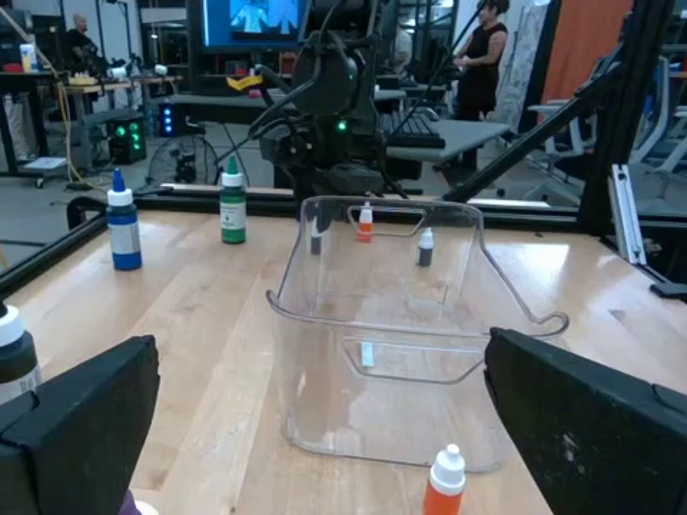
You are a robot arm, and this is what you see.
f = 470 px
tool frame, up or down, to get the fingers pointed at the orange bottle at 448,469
Down

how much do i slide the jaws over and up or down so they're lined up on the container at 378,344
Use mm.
Right 47 mm, down 76 mm

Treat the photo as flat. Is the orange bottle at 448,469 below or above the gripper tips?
Below

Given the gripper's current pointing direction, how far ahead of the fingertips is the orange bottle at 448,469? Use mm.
88 mm

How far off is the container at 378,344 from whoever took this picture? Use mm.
258 mm

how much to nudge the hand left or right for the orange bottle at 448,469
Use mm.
Right 77 mm

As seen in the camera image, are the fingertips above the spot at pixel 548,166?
No

